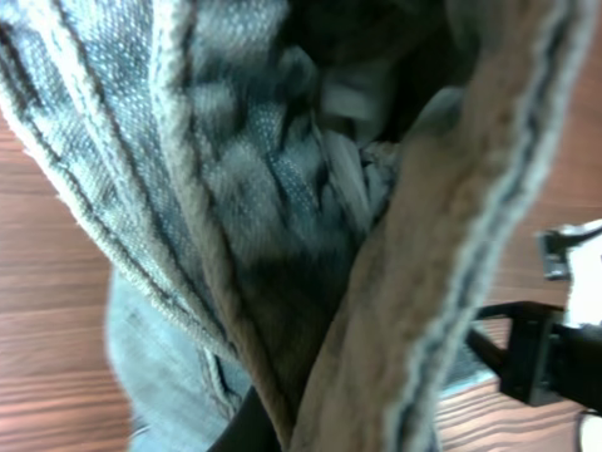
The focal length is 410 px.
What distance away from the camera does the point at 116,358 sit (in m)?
0.248

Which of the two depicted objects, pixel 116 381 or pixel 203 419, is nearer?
pixel 203 419

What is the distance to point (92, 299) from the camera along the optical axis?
0.807ft

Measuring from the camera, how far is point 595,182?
1.466 ft

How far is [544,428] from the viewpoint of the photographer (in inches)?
17.58

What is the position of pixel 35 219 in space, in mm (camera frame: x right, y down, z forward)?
(-146, -4, 232)

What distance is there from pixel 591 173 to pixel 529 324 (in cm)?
27.7

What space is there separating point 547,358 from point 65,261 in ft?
1.006

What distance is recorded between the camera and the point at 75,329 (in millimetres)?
244

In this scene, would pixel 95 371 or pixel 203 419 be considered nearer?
pixel 203 419

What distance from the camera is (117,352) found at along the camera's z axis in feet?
0.807

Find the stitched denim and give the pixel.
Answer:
[235,188]

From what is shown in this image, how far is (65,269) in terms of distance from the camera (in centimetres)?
24.0

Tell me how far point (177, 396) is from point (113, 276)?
0.082m

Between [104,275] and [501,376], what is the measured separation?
0.270 metres

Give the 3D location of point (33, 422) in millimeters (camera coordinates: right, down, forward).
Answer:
(-153, 113, 239)

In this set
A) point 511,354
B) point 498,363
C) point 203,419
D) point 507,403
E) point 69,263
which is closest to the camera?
point 203,419

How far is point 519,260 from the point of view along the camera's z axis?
0.404 m
